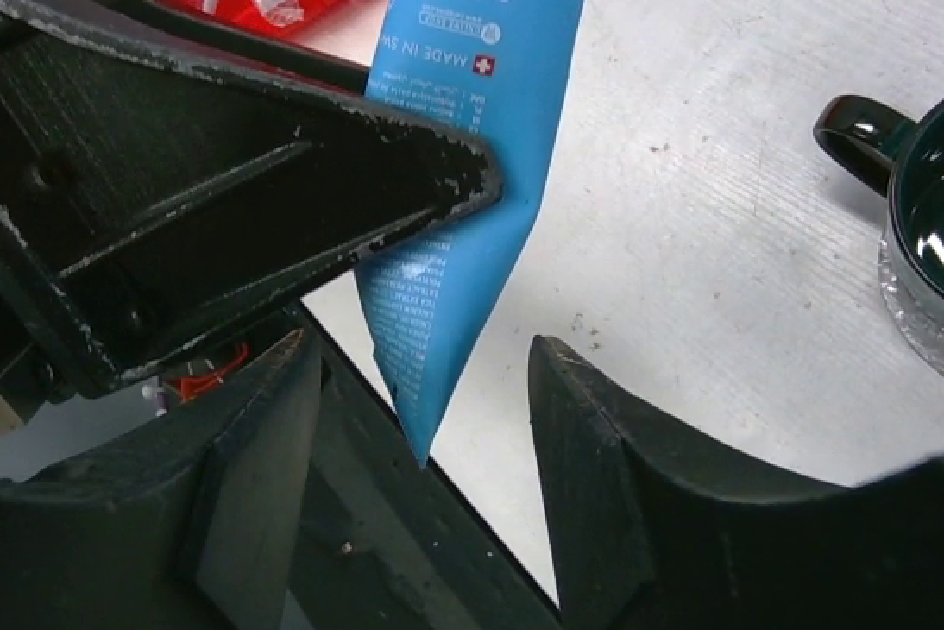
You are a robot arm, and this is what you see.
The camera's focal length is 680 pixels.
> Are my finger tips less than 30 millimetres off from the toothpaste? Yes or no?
no
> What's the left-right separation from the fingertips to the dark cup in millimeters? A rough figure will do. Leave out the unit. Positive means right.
+188
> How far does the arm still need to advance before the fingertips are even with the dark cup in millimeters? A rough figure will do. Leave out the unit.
109
